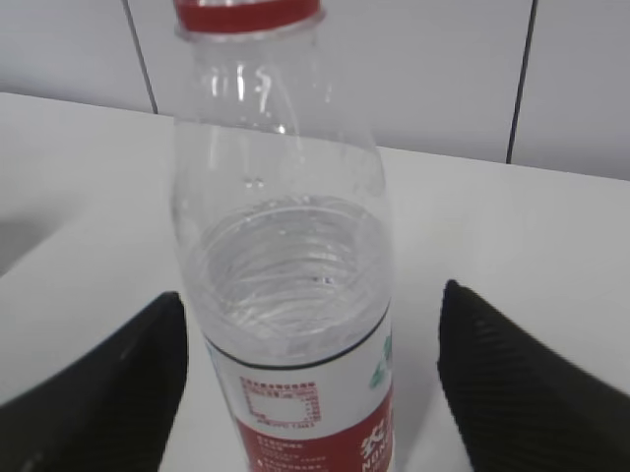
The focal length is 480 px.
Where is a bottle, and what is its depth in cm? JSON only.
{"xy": [316, 385], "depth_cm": 14.0}
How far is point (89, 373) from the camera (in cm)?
8.0
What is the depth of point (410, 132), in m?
0.484
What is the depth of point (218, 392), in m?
0.276
